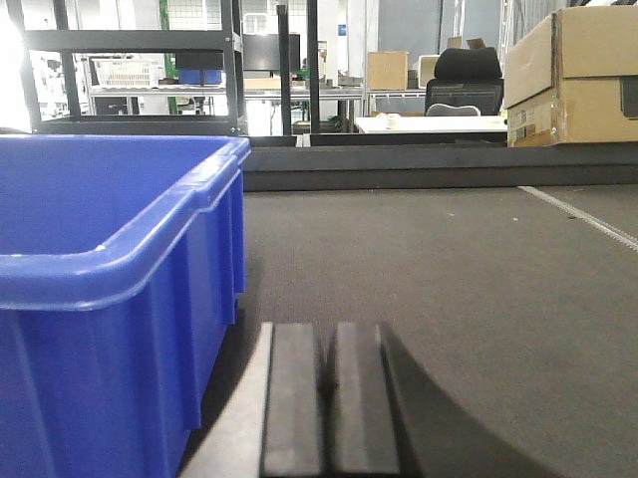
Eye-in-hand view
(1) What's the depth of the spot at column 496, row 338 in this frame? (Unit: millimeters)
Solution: ~444 mm
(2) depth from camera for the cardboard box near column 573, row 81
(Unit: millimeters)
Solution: ~967 mm
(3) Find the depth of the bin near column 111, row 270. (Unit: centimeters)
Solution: ~18 cm
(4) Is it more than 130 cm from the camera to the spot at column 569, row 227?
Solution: no
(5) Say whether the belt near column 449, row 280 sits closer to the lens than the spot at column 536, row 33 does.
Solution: yes
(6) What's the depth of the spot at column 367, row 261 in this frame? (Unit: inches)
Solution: ~25 in
